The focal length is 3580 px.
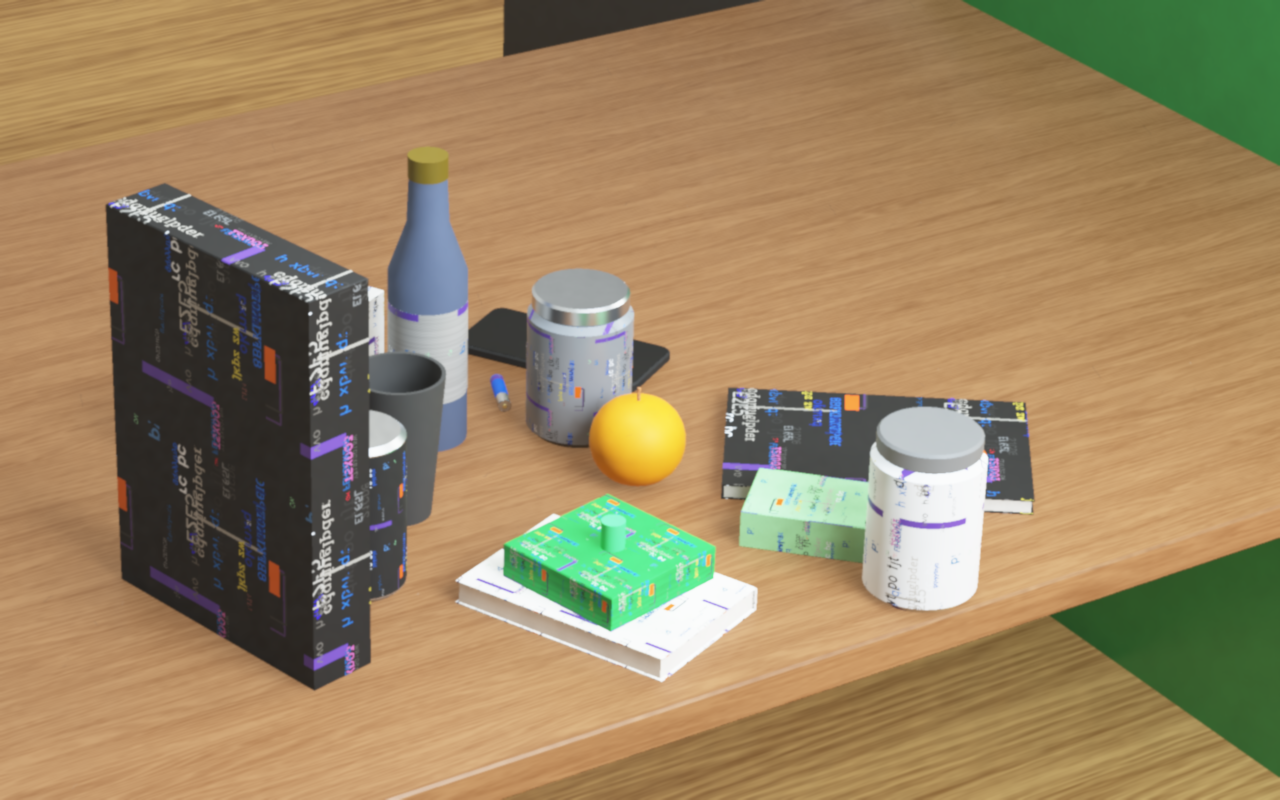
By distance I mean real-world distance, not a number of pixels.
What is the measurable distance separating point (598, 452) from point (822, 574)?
0.656 ft

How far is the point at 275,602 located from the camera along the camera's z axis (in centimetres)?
239.4

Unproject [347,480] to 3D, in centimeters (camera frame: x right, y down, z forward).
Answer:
(-19.2, 5.3, 234.7)

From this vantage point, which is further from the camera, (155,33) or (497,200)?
(155,33)

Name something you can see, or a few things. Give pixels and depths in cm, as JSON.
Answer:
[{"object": "bottle", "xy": [431, 287], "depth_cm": 263.3}]

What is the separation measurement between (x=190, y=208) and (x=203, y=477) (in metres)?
0.181

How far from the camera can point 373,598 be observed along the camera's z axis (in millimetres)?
2495

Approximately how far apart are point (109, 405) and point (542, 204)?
0.509m

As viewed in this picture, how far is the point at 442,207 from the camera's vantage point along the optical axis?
262.5 centimetres

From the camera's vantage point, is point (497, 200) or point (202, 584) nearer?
point (202, 584)

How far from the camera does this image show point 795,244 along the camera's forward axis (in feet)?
9.989

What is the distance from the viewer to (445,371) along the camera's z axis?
256.9 cm

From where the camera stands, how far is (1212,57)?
3.265 metres

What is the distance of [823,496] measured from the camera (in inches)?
102.11

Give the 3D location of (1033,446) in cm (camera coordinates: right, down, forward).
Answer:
(30.0, 3.5, 273.5)

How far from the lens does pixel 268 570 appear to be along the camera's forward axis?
238.7 centimetres

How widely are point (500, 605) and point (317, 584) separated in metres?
0.169

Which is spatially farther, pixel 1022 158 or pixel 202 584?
pixel 1022 158
